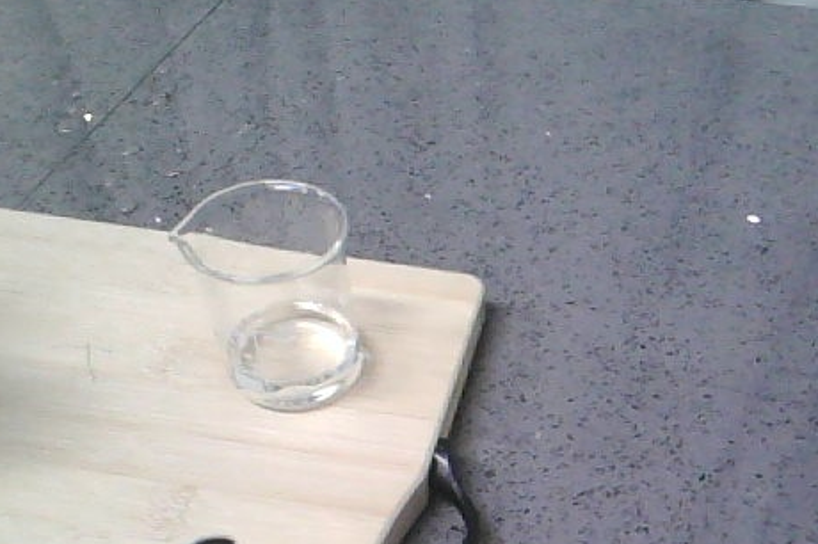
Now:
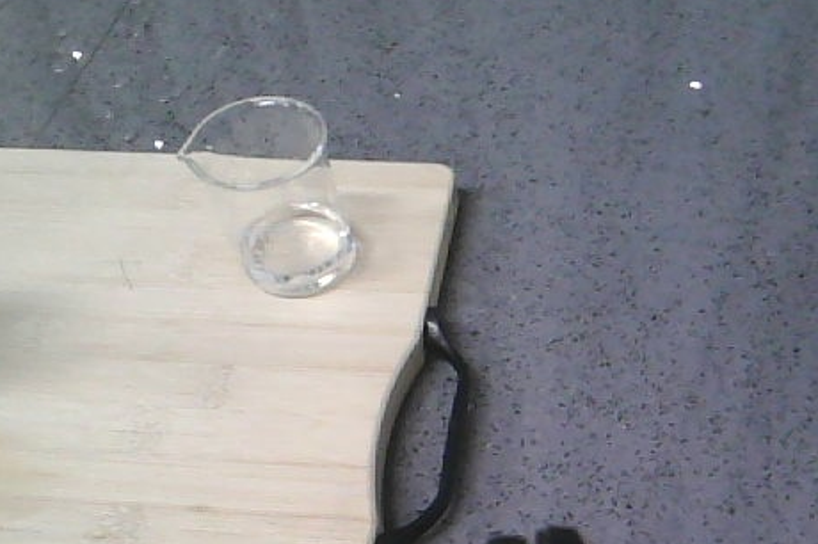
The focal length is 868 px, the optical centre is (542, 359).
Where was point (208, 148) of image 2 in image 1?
[208, 230]
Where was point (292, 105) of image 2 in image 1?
[312, 193]
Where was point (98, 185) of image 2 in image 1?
[80, 258]
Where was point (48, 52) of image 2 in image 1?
[58, 111]
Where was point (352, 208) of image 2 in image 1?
[365, 314]
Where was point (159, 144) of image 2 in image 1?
[158, 220]
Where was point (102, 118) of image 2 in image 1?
[101, 185]
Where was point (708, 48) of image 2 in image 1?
[768, 183]
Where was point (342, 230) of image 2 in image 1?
[349, 338]
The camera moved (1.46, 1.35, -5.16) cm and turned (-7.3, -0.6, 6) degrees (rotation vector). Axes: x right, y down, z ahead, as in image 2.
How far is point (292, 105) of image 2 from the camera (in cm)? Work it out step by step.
In image 1: (312, 193)
Lens distortion: small
Without the rotation = (312, 193) rotated by (7.3, 0.6, -6) degrees = (292, 101)
Shift in y = 101 − 105 = -4 px, too small to triangulate
Estimated depth ≈ 32.0 cm
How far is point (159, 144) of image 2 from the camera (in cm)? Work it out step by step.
In image 1: (158, 220)
Lens distortion: small
Without the rotation = (158, 220) rotated by (7.3, 0.6, -6) degrees = (140, 147)
Shift in x = 140 − 159 = -19 px
Pixels from centre = 140 − 542 = -402 px
Depth = (focal length × move right − pixels from centre × move ahead) / shift = (868 × 1.46 − (-402) × (-5.16)) / (-19) = (1267.28 − 2074.32) / (-19) = -807.04 / (-19) = 42.5 cm
